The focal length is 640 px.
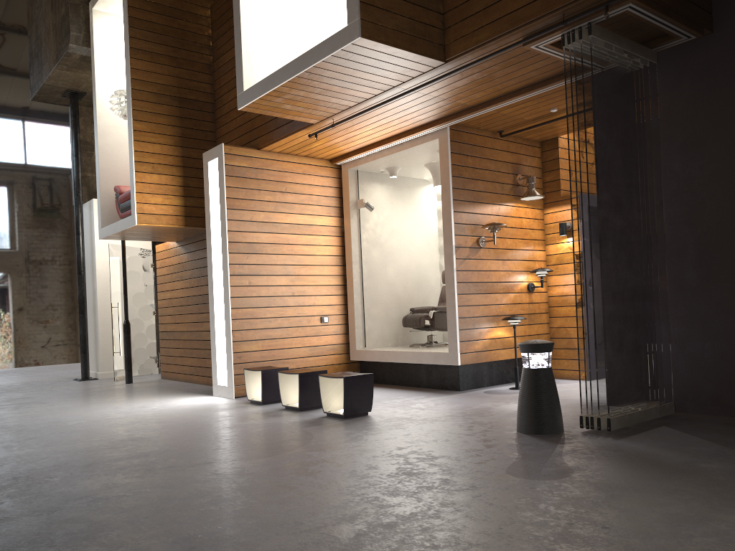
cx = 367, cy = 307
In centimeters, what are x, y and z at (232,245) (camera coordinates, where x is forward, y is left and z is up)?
(769, 164, 75)

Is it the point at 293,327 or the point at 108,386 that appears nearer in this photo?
the point at 293,327

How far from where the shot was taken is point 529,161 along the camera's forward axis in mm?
8077

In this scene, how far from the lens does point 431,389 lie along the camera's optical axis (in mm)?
7710

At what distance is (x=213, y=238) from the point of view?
26.0 feet

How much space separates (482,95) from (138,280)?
24.6 ft

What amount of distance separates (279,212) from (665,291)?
4.74 metres

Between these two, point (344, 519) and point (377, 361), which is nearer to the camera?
point (344, 519)

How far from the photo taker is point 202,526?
2.96 metres

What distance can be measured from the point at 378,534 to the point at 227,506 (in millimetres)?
924

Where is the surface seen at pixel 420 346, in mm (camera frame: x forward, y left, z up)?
(8501, -715, -520)

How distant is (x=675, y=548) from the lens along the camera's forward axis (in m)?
2.44

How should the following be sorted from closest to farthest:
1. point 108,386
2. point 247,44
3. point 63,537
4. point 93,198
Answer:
point 63,537
point 247,44
point 108,386
point 93,198

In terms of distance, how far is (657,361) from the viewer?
5.05m

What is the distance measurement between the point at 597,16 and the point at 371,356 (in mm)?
4936

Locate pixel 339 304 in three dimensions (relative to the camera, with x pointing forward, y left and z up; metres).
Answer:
(8.69, 0.38, 0.04)

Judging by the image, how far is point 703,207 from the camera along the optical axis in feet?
16.9

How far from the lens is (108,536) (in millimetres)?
2881

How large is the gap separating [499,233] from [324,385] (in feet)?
9.98

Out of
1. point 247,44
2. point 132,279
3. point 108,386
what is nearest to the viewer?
point 247,44

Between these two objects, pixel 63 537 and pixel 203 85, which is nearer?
pixel 63 537

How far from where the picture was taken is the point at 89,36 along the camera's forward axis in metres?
9.52

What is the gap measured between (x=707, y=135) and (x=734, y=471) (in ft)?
9.51
